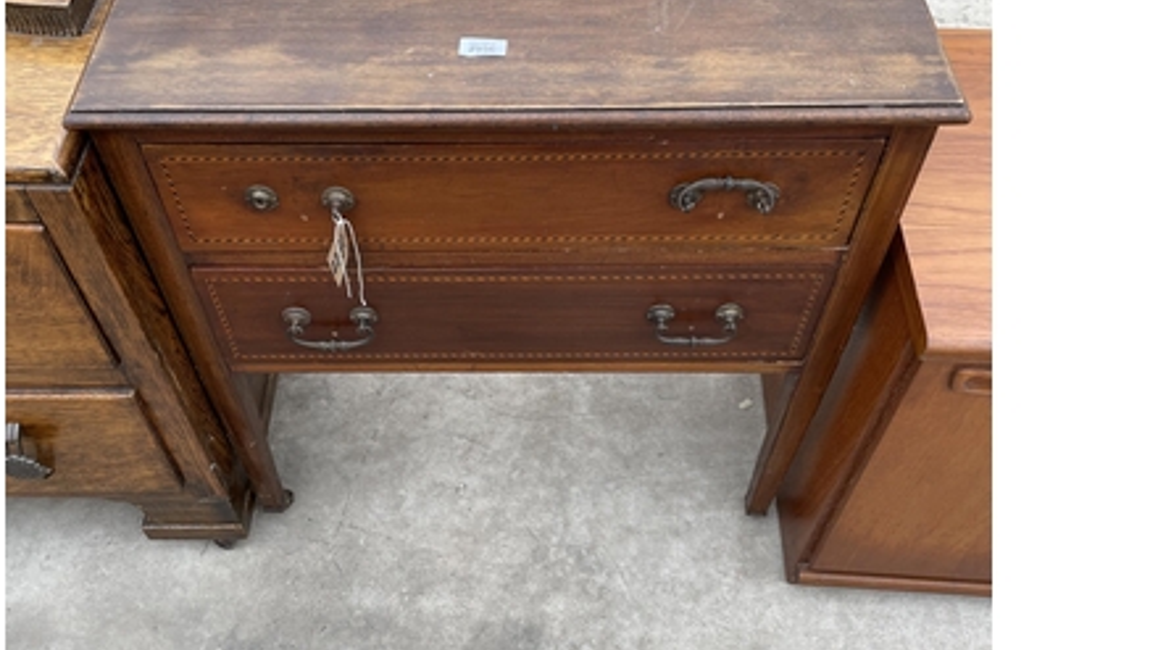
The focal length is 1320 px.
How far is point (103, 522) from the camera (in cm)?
170.6
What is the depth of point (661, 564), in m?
1.644
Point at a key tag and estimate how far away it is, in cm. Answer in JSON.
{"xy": [346, 253], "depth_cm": 119.7}
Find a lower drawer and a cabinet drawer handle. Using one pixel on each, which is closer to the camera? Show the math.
Lower drawer: at (514, 317), depth ≈ 129.9 cm
Cabinet drawer handle: at (725, 185), depth ≈ 113.1 cm
Compare the depths: 113.1 < 129.9
Closer: cabinet drawer handle
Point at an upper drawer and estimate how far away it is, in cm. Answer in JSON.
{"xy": [514, 196], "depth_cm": 116.5}
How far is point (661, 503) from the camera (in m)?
1.703
